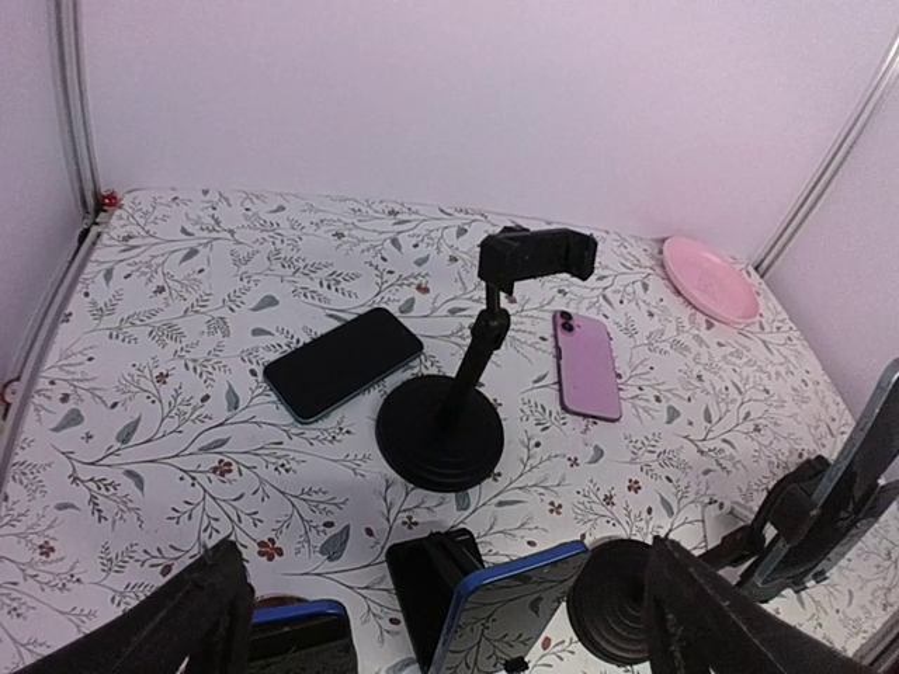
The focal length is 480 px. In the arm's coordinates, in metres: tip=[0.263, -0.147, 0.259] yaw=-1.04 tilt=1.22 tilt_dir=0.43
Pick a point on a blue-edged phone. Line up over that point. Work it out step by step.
Blue-edged phone: at (304, 638)
Spot straight below the gripper: (344, 654)
Offset right in the picture ~ -0.029 m
Offset up in the picture ~ -0.004 m
Picture right, in the arm's axes = (cos(yaw), sin(yaw)) = (cos(-1.04), sin(-1.04)) = (0.506, -0.862)
Picture up, in the arm's axes = (-sin(yaw), cos(yaw)) = (0.862, 0.506)
Move = offset right * picture right + offset up * picture up = -0.029 * (0.506, -0.862) + (-0.004) * (0.862, 0.506) = (-0.018, 0.023) m
New position = tip + move = (0.263, -0.147) + (-0.018, 0.023) = (0.245, -0.124) m
Length of the move = sqrt((-0.018)**2 + 0.023**2) = 0.029 m
Lined up to begin with (within 0.02 m)? 0.029 >= 0.02, so no
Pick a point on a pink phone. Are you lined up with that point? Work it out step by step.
Pink phone: at (587, 385)
Spot straight below the gripper: (344, 654)
Offset right in the picture ~ 0.223 m
Offset up in the picture ~ 0.269 m
Picture right, in the arm's axes = (cos(yaw), sin(yaw)) = (cos(-1.04), sin(-1.04)) = (0.506, -0.862)
Picture up, in the arm's axes = (-sin(yaw), cos(yaw)) = (0.862, 0.506)
Move = offset right * picture right + offset up * picture up = 0.223 * (0.506, -0.862) + 0.269 * (0.862, 0.506) = (0.345, -0.056) m
New position = tip + move = (0.263, -0.147) + (0.345, -0.056) = (0.608, -0.203) m
Length of the move = sqrt(0.345**2 + (-0.056)**2) = 0.350 m
Lined up (within 0.02 m)? 0.350 >= 0.02, so no
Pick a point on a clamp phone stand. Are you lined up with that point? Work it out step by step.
Clamp phone stand: at (438, 427)
Spot straight below the gripper: (344, 654)
Offset right in the picture ~ 0.060 m
Offset up in the picture ~ 0.189 m
Picture right, in the arm's axes = (cos(yaw), sin(yaw)) = (cos(-1.04), sin(-1.04)) = (0.506, -0.862)
Picture up, in the arm's axes = (-sin(yaw), cos(yaw)) = (0.862, 0.506)
Move = offset right * picture right + offset up * picture up = 0.060 * (0.506, -0.862) + 0.189 * (0.862, 0.506) = (0.193, 0.044) m
New position = tip + move = (0.263, -0.147) + (0.193, 0.044) = (0.456, -0.103) m
Length of the move = sqrt(0.193**2 + 0.044**2) = 0.198 m
Lined up (within 0.02 m)? 0.198 >= 0.02, so no
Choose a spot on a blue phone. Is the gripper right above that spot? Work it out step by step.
Blue phone: at (503, 604)
Spot straight below the gripper: (344, 654)
Offset right in the picture ~ 0.063 m
Offset up in the picture ~ 0.019 m
Picture right, in the arm's axes = (cos(yaw), sin(yaw)) = (cos(-1.04), sin(-1.04)) = (0.506, -0.862)
Picture up, in the arm's axes = (-sin(yaw), cos(yaw)) = (0.862, 0.506)
Move = offset right * picture right + offset up * picture up = 0.063 * (0.506, -0.862) + 0.019 * (0.862, 0.506) = (0.048, -0.045) m
New position = tip + move = (0.263, -0.147) + (0.048, -0.045) = (0.311, -0.192) m
Length of the move = sqrt(0.048**2 + (-0.045)**2) = 0.066 m
Lined up (within 0.02 m)? 0.066 >= 0.02, so no
